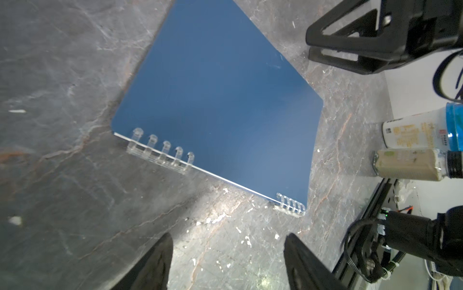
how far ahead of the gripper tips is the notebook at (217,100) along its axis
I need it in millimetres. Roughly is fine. 86 mm
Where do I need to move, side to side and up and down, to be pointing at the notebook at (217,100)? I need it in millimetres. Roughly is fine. Left 11 mm, then up 57 mm
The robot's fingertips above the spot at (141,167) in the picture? No
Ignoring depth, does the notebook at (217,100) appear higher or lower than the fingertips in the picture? Higher
